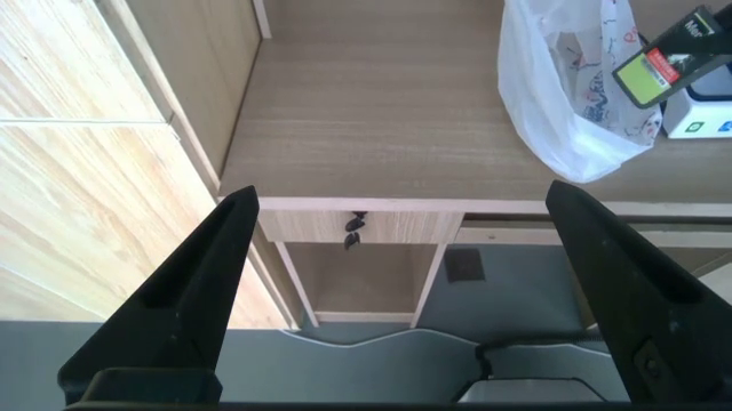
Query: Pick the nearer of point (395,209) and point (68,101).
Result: point (68,101)
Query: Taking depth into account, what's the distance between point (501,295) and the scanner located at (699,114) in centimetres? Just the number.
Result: 74.5
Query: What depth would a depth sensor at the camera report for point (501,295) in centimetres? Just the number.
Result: 112.8
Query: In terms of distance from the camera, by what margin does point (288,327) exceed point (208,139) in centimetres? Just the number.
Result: 54.2
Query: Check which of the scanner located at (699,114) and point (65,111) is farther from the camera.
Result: scanner located at (699,114)
